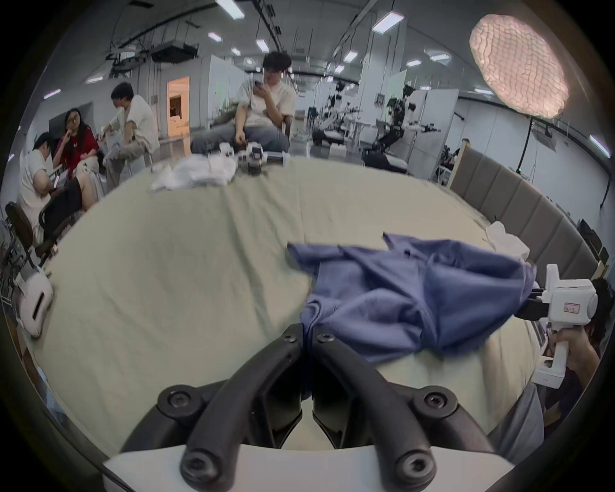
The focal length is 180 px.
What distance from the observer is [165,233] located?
0.325 metres

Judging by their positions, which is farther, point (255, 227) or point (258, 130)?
point (258, 130)

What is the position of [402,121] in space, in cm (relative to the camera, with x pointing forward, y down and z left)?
(192.6, -175.4, -133.0)

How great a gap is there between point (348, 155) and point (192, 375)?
3753 mm

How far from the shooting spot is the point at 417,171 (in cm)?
270.9

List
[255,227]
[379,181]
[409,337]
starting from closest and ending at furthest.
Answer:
[409,337] < [255,227] < [379,181]

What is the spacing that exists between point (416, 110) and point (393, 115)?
3.897 feet

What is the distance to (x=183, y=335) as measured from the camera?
0.187m

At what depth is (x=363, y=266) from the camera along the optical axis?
29.1cm

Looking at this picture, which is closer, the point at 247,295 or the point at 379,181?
the point at 247,295

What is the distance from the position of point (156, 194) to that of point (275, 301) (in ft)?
1.857

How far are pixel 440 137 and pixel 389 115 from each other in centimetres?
86.3

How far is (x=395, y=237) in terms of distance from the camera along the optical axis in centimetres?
42.0

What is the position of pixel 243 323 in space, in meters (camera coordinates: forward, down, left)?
(0.221, 0.104, 0.087)

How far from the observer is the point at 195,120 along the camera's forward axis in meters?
4.640

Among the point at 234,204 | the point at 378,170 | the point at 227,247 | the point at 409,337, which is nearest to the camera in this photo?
the point at 409,337

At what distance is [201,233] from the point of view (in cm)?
34.1

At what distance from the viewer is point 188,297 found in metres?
0.232

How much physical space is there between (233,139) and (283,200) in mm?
896

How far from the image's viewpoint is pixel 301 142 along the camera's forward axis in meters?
3.808

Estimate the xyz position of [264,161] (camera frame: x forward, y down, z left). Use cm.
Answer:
(71.2, -36.5, 18.8)

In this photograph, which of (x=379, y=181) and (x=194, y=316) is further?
(x=379, y=181)

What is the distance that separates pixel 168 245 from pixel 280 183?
39.6 cm
